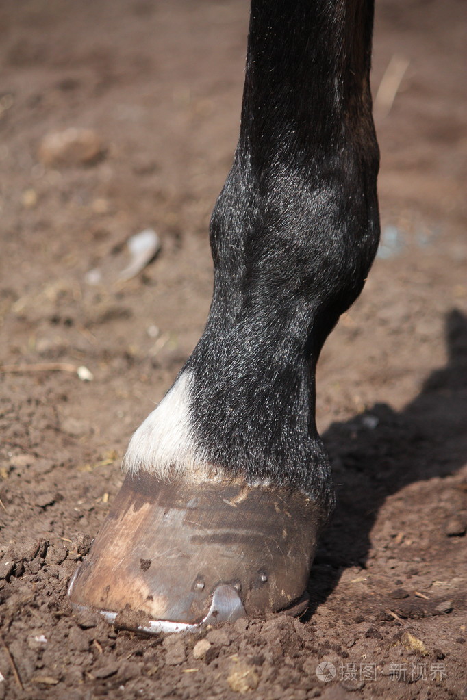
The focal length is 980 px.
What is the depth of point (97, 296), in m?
0.549
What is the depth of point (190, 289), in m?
0.567
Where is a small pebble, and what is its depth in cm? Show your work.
Position in the image: (70, 147)
Endpoints: (38, 151), (101, 144)
Span in pixels = sqrt((101 - 38)^2 + (151 - 144)^2) = 63 px
Real span ≈ 4.3 cm
Distance from the camera = focal length * real span / span in pixels = 980 * 4.3 / 63 = 66.9 cm
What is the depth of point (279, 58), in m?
0.303
